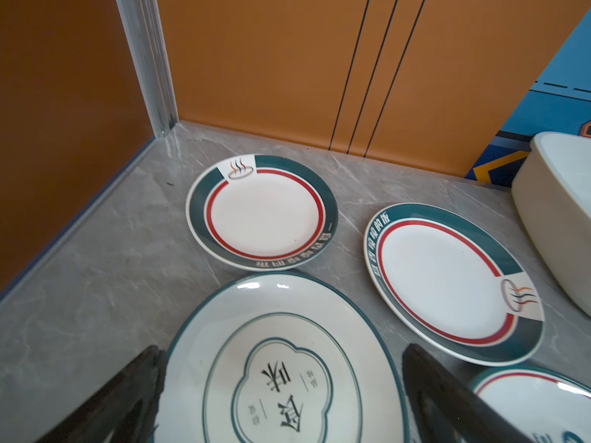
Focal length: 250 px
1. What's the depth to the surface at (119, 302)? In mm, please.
About 245mm.
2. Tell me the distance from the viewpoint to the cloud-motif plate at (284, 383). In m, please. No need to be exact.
About 0.22m.
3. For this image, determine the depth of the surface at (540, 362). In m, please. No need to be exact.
About 0.28m.
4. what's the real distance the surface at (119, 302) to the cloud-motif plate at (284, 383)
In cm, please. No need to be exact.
About 18cm.
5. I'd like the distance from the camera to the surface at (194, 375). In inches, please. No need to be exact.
About 8in.
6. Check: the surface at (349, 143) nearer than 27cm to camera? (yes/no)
No.
